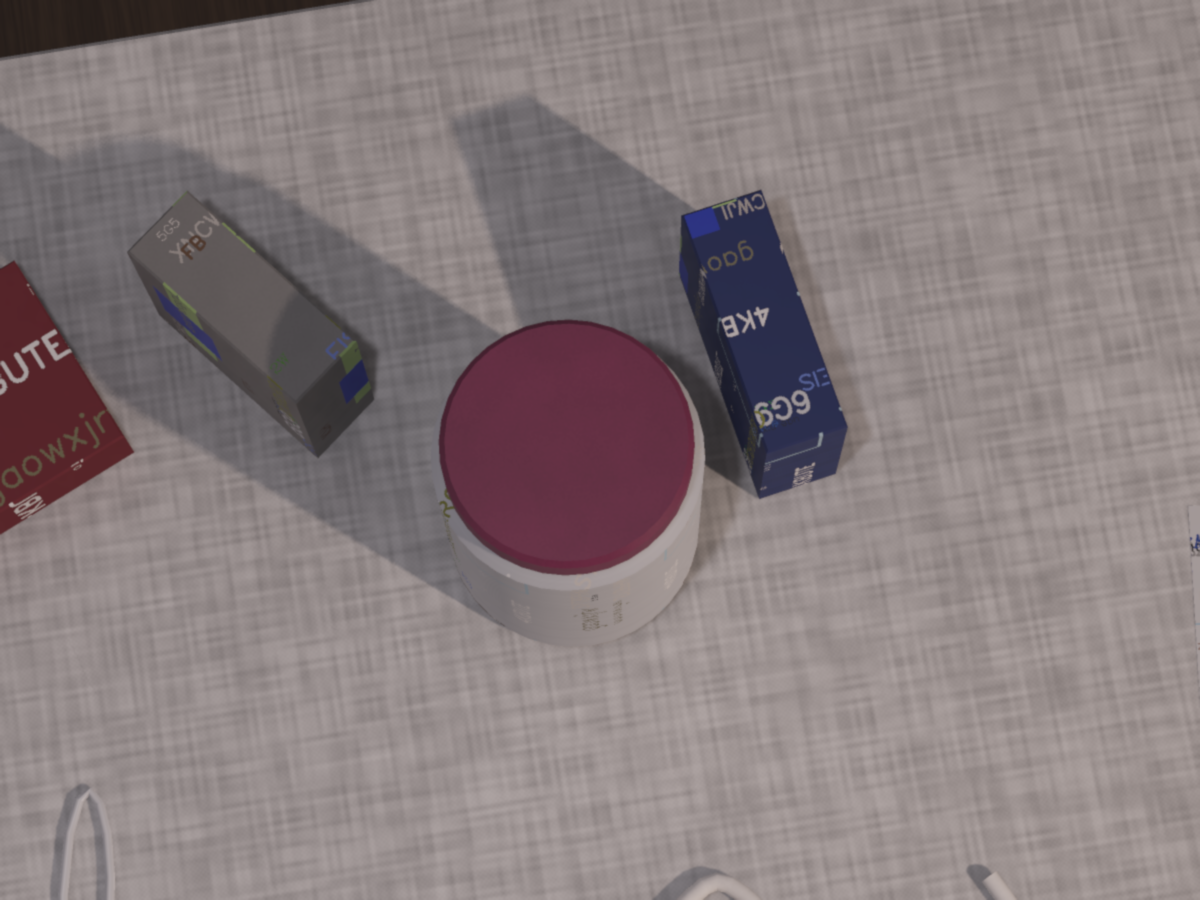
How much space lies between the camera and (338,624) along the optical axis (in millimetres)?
1172

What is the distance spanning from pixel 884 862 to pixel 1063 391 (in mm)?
182

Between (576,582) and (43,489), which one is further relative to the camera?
(43,489)

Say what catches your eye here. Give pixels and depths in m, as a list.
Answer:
- jar (569, 481): 1.051 m

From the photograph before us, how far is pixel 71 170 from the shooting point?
47.74 inches

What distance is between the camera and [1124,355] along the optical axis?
119.2cm

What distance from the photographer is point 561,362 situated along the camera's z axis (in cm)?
106.0

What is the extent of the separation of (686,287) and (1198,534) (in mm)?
203

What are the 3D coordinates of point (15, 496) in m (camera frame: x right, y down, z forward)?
(-0.205, 0.016, 1.158)

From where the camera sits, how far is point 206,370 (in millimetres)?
1194

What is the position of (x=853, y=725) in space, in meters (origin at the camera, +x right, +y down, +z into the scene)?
(0.089, 0.097, 1.162)

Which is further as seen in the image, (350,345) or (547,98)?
(547,98)

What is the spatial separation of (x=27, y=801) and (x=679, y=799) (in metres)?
0.229

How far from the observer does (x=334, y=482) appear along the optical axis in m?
1.184

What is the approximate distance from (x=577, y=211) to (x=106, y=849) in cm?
28.5

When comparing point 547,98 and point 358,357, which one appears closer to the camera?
point 358,357

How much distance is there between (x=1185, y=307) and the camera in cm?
119.6

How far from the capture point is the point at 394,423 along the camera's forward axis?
118.9 cm
